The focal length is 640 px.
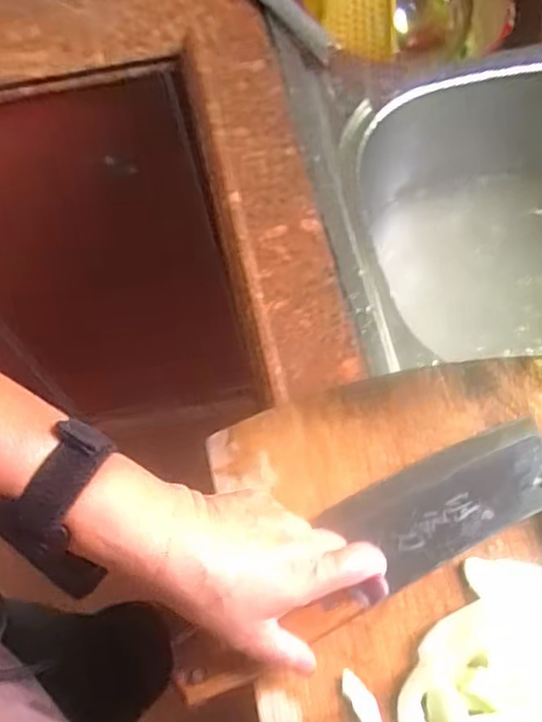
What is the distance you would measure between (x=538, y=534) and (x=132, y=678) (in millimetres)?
447

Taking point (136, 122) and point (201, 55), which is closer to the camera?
point (201, 55)

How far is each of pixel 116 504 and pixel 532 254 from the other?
1.823ft

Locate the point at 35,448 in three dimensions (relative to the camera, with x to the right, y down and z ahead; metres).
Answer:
(-0.107, 0.045, 0.306)

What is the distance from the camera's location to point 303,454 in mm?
435

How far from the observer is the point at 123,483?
1.032 feet

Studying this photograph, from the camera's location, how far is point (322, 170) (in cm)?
60.6

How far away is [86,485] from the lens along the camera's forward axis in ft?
0.997

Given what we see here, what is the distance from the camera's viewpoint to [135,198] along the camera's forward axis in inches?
33.43

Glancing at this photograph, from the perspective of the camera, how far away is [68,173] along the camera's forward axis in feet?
2.630

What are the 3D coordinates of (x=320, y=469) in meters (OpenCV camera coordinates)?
(0.035, 0.077, 0.430)

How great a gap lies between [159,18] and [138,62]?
0.045 m

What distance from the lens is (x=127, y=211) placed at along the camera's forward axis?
86.4cm

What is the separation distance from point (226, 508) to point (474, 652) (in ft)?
0.572

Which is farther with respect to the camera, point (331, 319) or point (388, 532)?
point (331, 319)

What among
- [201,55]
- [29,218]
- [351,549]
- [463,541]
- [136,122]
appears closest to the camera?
[351,549]

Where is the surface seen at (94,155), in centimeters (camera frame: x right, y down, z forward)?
(-18.1, -20.0, 78.6)

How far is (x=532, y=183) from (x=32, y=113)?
0.511 m

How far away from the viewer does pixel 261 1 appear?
0.690m

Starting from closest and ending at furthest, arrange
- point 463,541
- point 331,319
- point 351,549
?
point 351,549 < point 463,541 < point 331,319

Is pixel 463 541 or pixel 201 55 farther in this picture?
pixel 201 55

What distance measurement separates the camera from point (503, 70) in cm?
65.2

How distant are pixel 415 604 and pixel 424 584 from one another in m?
0.015
